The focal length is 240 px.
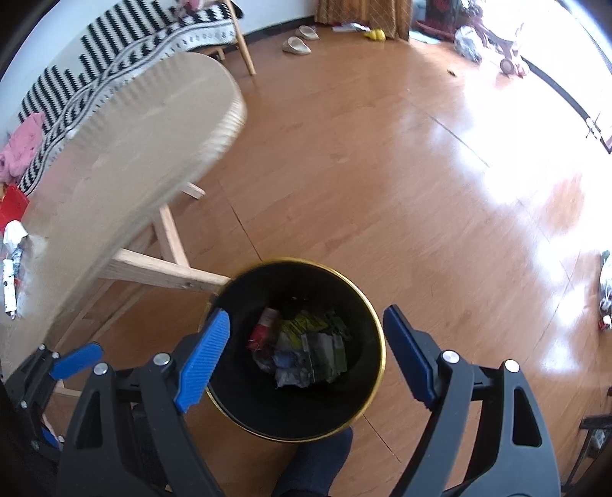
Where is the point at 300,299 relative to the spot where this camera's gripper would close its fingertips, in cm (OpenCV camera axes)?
(-1.4, 6.0, 33.5)

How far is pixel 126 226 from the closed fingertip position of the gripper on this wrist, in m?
0.146

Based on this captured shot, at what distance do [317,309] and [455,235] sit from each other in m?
0.410

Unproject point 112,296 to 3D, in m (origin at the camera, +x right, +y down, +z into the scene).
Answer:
(-0.411, 0.097, 0.362)

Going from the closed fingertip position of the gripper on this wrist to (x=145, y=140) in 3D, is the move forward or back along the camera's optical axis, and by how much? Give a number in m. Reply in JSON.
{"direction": "forward", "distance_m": 0.039}

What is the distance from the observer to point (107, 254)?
0.135 m

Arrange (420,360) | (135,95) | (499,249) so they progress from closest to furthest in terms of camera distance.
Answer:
1. (420,360)
2. (135,95)
3. (499,249)

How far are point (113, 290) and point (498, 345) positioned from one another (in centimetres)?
91.3

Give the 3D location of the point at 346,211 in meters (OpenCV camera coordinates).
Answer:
(0.102, -0.103, 0.601)

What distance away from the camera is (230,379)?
0.308 meters

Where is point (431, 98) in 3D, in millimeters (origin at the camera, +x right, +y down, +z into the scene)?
(536, -659, 751)

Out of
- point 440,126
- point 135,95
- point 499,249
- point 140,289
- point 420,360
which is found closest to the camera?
point 420,360

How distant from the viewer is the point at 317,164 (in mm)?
672

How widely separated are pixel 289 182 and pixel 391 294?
41.3cm

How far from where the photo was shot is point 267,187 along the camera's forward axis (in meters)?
0.666

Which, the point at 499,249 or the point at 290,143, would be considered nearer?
the point at 499,249

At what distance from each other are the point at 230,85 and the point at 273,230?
44.7 cm

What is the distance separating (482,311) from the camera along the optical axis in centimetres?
45.2

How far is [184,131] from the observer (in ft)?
0.515

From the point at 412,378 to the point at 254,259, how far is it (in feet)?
1.787

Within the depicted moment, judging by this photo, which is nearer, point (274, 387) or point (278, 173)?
point (274, 387)

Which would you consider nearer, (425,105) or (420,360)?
(420,360)

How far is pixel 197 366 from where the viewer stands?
0.074 meters

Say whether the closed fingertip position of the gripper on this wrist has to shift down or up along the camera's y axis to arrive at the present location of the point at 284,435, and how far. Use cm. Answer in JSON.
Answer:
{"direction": "down", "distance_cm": 19.5}

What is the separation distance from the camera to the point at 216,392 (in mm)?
255

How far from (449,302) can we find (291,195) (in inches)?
19.75

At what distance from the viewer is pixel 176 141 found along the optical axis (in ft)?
0.505
